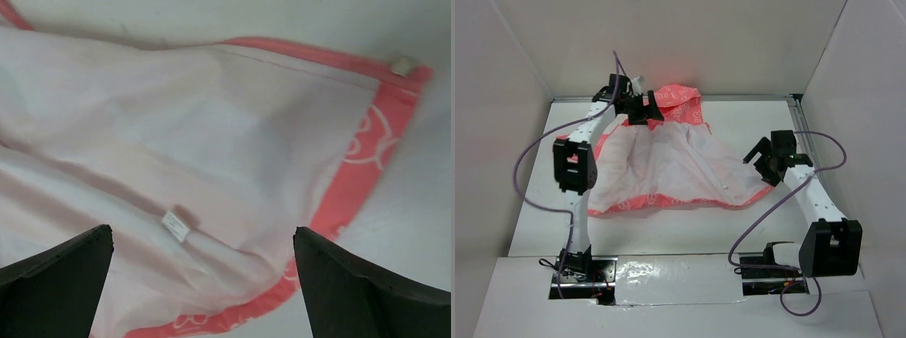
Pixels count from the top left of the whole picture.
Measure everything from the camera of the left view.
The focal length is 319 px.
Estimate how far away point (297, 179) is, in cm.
23.4
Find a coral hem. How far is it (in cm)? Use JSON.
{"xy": [346, 186], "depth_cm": 22.2}
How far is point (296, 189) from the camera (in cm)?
23.7
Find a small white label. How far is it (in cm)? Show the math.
Location: (174, 225)
Edge pixels: (165, 214), (186, 237)
Apparent size = √((186 - 165)² + (237 - 214)²) = 31 px
Actual size ≈ 2.8 cm
Depth = focal length · actual size / apparent size = 319 · 2.8 / 31 = 28.8 cm
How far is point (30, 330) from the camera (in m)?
0.084
